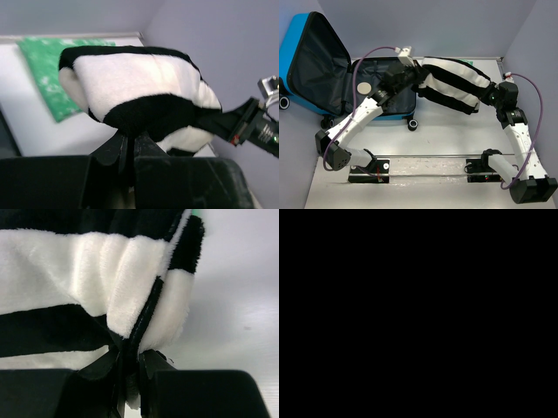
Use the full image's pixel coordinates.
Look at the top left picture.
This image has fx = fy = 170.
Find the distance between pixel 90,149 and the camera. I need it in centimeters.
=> Close to 47.5 centimeters.
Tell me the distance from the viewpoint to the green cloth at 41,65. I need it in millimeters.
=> 496 millimeters from the camera.
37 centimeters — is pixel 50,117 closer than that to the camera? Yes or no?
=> No
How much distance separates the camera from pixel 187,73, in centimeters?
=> Its depth is about 22.1 centimeters.
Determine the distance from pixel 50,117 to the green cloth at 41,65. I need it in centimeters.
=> ~15.9 centimeters
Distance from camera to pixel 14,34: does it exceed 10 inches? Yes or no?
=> Yes
